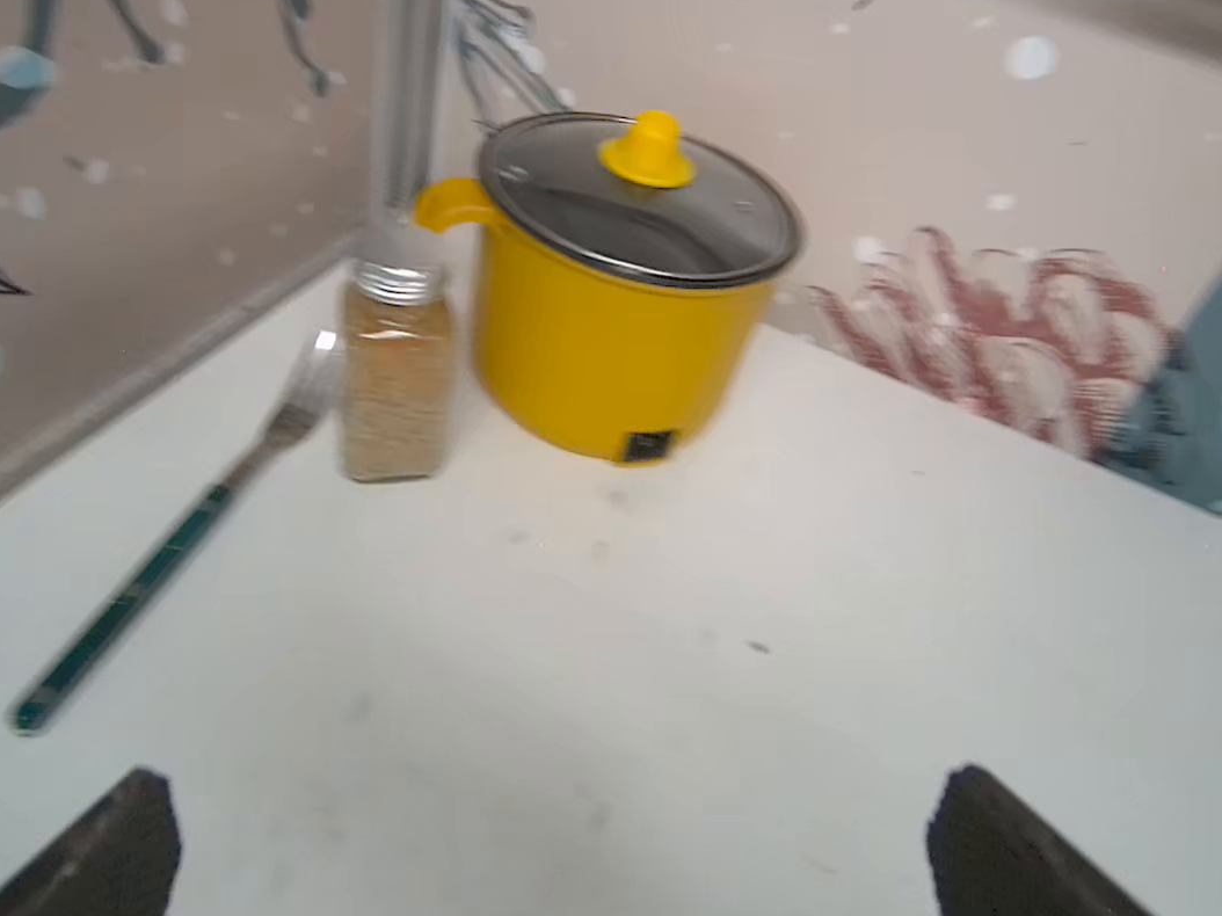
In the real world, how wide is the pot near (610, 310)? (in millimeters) 171 millimeters.
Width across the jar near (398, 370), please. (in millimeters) 49 millimeters.
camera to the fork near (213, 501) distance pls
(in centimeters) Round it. 36 centimeters.
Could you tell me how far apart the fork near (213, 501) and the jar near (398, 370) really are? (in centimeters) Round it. 10 centimeters.
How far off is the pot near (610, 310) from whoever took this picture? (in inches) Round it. 14 inches.
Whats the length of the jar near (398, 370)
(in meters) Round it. 0.12 meters.
